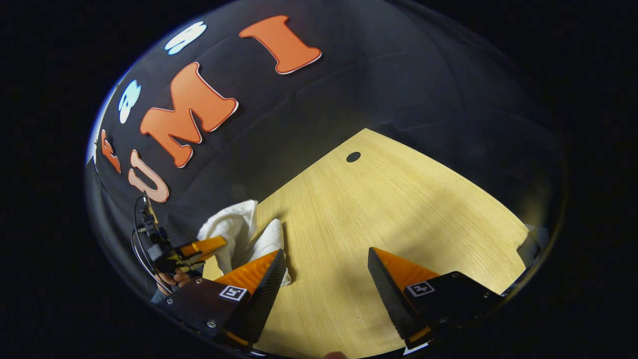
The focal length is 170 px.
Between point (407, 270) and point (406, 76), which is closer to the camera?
point (407, 270)

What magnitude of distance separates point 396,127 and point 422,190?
38.8cm

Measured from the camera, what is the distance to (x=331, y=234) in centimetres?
35.3

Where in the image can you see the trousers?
(240, 231)

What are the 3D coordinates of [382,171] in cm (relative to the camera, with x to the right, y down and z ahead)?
(16.7, -2.5, 40.2)

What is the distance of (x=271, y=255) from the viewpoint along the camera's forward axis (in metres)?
0.128

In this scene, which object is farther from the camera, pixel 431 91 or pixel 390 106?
pixel 390 106

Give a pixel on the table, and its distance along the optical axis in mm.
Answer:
(402,209), 293 mm

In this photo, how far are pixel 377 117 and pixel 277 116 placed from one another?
0.391 m

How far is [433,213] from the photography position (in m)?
0.240

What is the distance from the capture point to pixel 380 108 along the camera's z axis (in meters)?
0.552

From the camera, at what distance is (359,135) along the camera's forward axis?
0.604 metres

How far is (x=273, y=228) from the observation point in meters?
0.426

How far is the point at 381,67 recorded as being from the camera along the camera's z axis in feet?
1.350

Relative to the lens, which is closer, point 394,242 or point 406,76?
point 394,242

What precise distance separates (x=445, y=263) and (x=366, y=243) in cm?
16.2

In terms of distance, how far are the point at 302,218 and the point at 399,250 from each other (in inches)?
11.59

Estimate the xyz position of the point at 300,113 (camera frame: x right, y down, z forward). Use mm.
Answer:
(-64, -259, 510)

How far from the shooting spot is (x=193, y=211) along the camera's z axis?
618 millimetres
